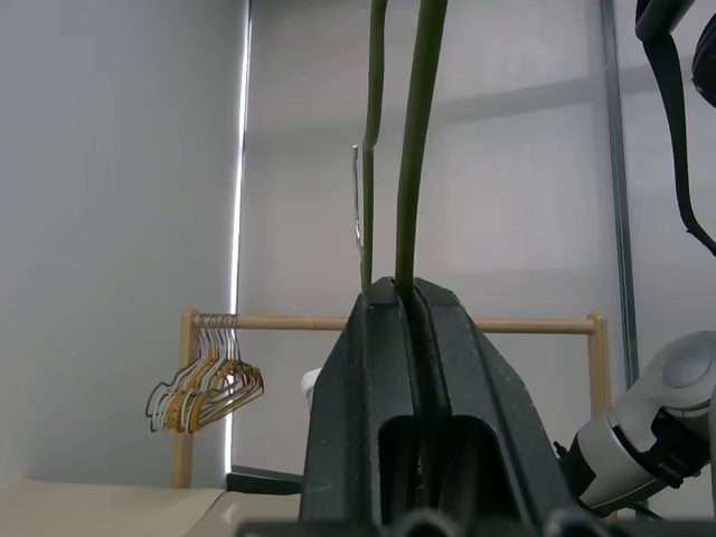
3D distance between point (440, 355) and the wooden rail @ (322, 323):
76.4 centimeters.
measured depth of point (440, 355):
6.8 centimeters.
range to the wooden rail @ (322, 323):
82.3 centimeters.
